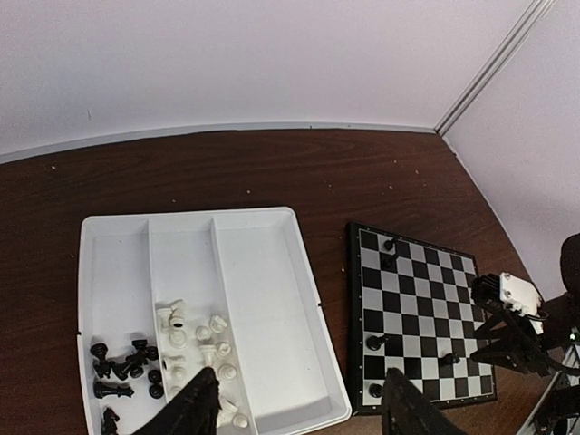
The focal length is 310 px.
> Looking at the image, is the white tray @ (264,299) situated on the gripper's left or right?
Left
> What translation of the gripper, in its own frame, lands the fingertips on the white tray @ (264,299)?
Left by 4.5 cm / down by 14.6 cm / forward by 23.2 cm
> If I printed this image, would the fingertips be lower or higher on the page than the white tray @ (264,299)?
Lower
